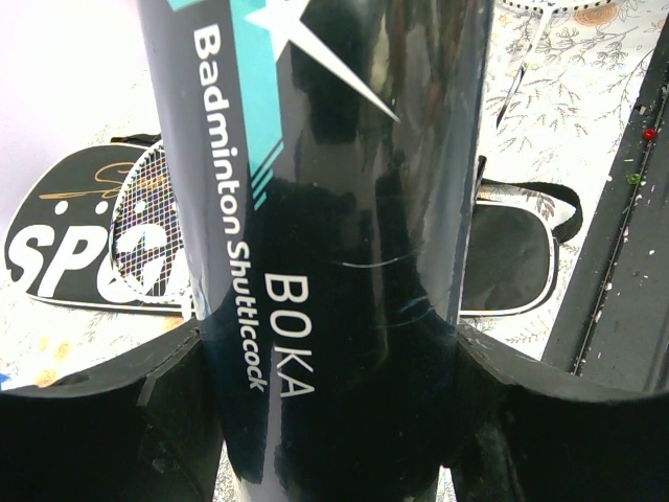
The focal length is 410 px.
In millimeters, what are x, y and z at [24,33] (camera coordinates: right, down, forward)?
(-424, -300, 550)

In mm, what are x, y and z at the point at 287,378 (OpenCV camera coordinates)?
(-9, 23, 77)

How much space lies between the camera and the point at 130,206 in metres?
0.521

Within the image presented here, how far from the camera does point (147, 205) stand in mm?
512

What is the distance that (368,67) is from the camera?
5.6 centimetres

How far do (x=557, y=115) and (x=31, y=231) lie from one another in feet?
2.181

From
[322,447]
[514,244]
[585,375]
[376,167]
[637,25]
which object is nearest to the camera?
[376,167]

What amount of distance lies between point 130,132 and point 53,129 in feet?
0.380

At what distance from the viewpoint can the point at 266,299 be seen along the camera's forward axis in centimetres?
7.2

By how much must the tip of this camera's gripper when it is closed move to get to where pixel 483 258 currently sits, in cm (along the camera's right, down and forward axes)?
(12.5, -1.6, 19.0)

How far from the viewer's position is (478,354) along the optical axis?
0.088m

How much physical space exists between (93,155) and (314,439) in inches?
25.04

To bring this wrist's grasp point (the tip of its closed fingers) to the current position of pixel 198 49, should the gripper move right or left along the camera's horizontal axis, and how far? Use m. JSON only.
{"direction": "left", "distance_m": 0.018}

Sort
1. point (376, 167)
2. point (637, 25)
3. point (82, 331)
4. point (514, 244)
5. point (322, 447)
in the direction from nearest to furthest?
1. point (376, 167)
2. point (322, 447)
3. point (514, 244)
4. point (637, 25)
5. point (82, 331)

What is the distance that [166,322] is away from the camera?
44.3cm

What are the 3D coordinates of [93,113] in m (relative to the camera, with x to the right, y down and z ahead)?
(-0.394, -0.230, 0.655)

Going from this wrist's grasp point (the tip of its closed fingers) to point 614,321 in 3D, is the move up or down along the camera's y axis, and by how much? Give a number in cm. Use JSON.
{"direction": "down", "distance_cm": 3.1}

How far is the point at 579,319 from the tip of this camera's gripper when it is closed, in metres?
0.258

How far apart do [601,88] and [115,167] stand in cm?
59.0

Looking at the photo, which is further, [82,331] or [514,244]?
[82,331]

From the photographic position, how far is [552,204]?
35.8cm

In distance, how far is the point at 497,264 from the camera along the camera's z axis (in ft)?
1.092

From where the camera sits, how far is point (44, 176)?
60.0 cm

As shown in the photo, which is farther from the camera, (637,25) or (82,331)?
(82,331)

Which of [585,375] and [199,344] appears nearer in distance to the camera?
[199,344]

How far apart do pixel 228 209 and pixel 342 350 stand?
0.032m

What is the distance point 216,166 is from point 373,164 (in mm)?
25
